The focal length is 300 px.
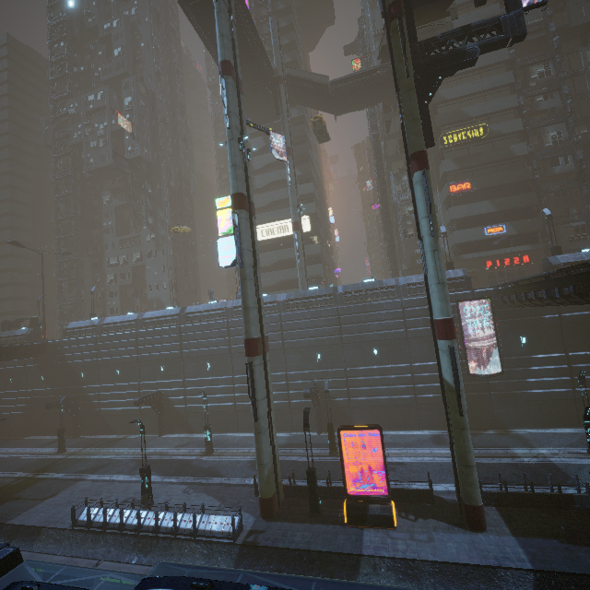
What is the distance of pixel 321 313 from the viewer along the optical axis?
96.4ft

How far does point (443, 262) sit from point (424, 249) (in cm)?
2501

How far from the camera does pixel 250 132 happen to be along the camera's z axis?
45750 millimetres

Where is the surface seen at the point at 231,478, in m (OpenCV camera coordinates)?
(-4.64, 13.50, 21.66)

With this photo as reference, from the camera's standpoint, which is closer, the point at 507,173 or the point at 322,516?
the point at 322,516

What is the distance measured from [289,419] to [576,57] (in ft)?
180

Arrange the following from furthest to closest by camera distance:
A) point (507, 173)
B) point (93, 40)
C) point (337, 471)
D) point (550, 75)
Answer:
point (93, 40) → point (550, 75) → point (507, 173) → point (337, 471)

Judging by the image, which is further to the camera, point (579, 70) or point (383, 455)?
point (579, 70)

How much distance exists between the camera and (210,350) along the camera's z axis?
106ft

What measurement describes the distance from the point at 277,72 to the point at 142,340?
3570 centimetres

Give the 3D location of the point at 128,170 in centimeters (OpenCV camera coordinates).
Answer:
(-2868, -2153, 5084)

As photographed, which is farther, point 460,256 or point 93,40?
point 93,40

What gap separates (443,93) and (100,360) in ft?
176

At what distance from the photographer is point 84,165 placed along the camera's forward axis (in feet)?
174

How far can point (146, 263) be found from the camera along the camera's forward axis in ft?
172

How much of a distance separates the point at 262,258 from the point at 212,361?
1770 centimetres

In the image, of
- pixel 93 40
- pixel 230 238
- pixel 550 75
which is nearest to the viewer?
pixel 230 238

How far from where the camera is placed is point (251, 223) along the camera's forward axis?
62.5ft

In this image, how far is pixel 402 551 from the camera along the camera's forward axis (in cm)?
1341

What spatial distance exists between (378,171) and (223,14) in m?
27.3

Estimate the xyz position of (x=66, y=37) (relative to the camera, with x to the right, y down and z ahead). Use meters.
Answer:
(-44.40, -50.14, 57.41)

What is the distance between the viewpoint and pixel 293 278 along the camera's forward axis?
140 feet

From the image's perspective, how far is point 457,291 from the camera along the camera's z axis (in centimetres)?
2673
